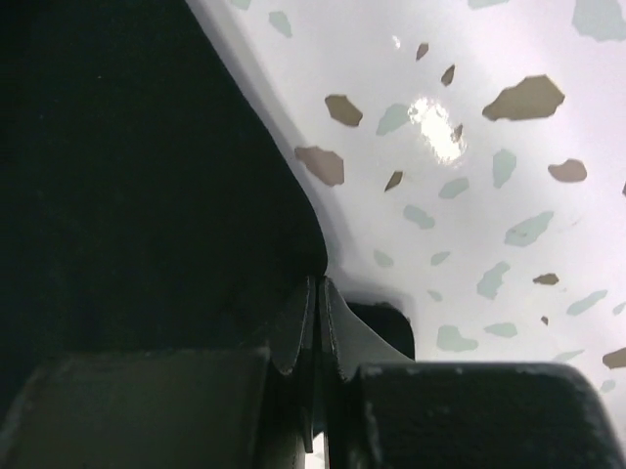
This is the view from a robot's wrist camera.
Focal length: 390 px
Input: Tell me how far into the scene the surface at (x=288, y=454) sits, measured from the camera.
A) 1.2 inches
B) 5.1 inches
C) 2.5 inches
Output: C) 2.5 inches
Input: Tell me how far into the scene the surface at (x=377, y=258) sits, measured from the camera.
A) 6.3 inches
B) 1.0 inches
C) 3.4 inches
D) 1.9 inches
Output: A) 6.3 inches
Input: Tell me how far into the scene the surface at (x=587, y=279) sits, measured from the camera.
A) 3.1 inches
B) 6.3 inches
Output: B) 6.3 inches
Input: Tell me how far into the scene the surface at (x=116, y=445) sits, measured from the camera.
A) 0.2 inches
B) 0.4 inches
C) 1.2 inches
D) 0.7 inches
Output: C) 1.2 inches
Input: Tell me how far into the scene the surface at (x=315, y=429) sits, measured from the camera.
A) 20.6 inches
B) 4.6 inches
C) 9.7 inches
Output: B) 4.6 inches
